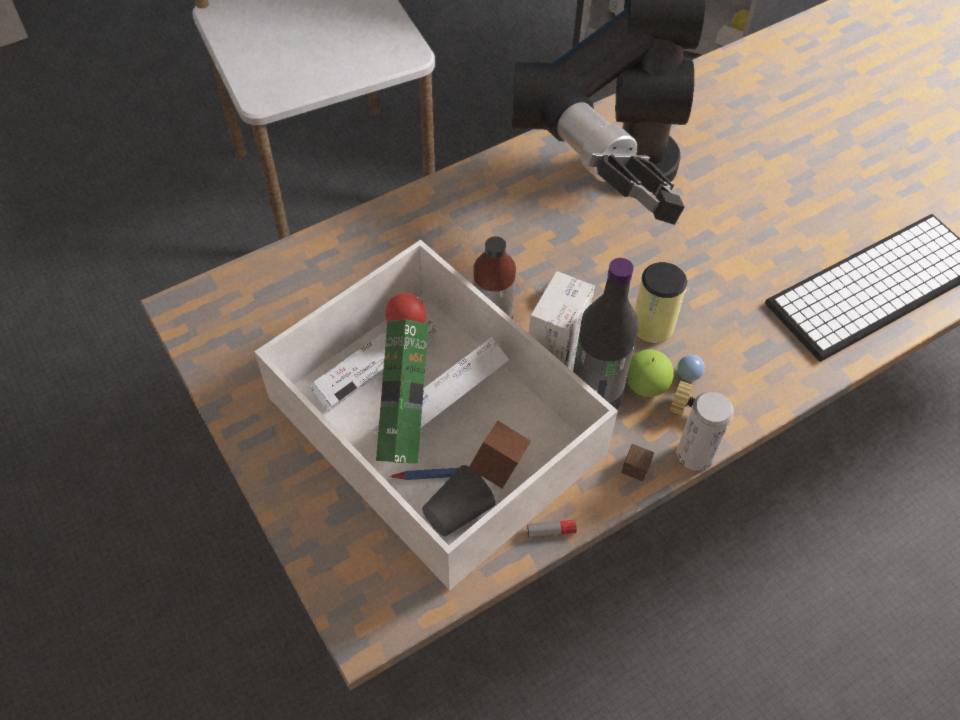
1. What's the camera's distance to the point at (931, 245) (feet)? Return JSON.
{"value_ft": 5.3}
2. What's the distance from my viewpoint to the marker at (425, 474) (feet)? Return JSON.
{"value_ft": 4.6}
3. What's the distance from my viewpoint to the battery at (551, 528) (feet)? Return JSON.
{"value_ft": 4.4}
